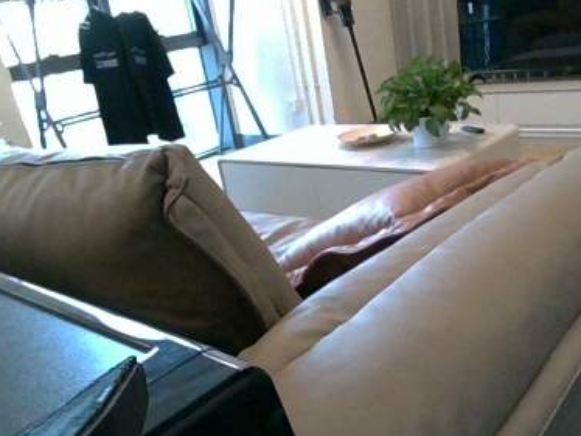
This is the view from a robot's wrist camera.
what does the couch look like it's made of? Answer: leather or something like it
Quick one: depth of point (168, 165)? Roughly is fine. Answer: The camera is 63 centimeters from point (168, 165).
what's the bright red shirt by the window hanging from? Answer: the shirt hanging by the window is actually black or very dark, not bright red, and it's on a drying rack.
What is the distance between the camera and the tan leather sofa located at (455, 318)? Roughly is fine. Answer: Looks like 56 centimeters.
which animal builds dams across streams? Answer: a beaver
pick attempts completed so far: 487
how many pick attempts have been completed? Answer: 487 pick attempts have been completed so far.
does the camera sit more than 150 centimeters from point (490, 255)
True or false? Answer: false
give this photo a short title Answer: living room seen from behind the sofa
